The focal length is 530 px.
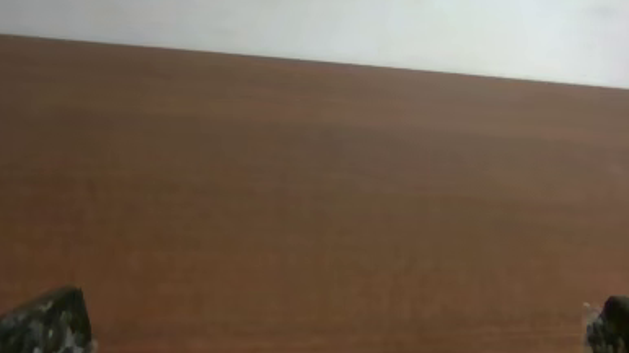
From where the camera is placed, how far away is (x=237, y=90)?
54.0 cm

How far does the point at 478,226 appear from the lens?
0.400 m

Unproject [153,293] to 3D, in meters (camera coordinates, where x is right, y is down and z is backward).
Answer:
(-0.092, 0.067, -0.320)

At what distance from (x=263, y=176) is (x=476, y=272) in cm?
17.6

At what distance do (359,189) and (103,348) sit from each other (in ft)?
0.701

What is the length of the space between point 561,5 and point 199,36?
428 millimetres

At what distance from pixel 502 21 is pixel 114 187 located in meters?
0.467

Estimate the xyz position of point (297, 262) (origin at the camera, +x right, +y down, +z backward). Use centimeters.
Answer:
(-1.0, 5.5, -35.1)

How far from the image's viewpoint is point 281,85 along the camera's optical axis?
562 millimetres

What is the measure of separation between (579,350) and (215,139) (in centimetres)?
31.5

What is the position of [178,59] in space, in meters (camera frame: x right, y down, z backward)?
(-0.149, -0.130, -0.587)

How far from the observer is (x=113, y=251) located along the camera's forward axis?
343 mm

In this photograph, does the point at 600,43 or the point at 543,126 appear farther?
the point at 600,43

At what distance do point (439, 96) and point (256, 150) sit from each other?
237 millimetres

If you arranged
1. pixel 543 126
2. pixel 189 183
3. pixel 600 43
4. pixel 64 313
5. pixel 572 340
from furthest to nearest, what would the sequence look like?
pixel 600 43, pixel 543 126, pixel 189 183, pixel 572 340, pixel 64 313

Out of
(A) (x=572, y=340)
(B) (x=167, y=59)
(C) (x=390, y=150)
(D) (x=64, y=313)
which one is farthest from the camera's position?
(B) (x=167, y=59)

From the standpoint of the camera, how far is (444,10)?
1.957ft

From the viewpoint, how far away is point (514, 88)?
62.2 cm

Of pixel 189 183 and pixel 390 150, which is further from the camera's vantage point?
pixel 390 150

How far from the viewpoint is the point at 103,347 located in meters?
0.289

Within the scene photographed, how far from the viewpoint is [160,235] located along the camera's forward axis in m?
0.359

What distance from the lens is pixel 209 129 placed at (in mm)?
472

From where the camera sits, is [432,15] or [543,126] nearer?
[543,126]
